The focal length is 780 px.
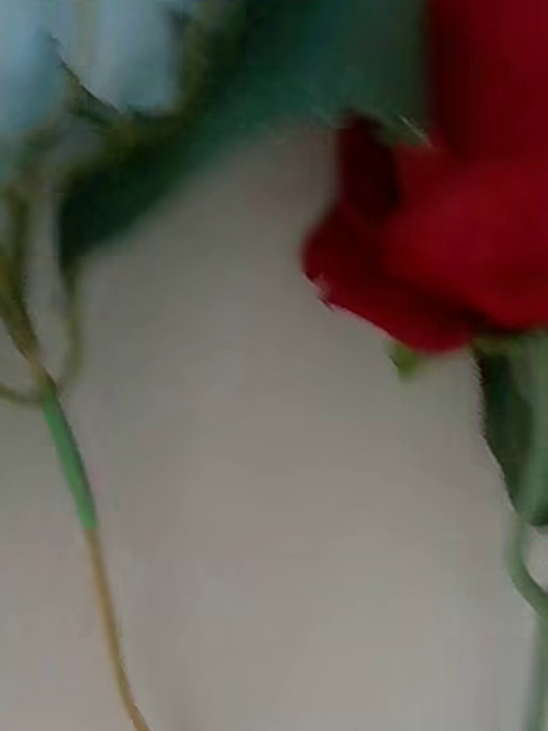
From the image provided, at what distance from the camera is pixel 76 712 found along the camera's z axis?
18.4 cm

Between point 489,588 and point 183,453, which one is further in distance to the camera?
point 489,588

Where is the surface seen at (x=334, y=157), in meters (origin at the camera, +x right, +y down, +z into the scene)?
(0.013, -0.045, 0.170)

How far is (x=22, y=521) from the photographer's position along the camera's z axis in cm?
16.7

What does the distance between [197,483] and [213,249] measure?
0.054 meters

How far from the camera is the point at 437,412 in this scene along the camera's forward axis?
0.198m

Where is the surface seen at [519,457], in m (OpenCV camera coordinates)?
(0.058, 0.022, 0.190)

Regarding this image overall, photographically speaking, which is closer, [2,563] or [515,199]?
[515,199]

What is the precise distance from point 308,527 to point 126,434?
54 mm

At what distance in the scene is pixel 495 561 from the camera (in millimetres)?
218

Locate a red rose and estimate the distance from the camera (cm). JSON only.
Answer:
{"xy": [535, 207], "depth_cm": 12.4}

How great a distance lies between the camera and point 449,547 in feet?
0.693

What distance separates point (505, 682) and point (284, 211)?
0.157m

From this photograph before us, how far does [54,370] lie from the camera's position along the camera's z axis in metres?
0.160

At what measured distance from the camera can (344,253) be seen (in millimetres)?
161

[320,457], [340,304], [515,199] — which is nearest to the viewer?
[515,199]

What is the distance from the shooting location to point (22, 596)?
0.563ft
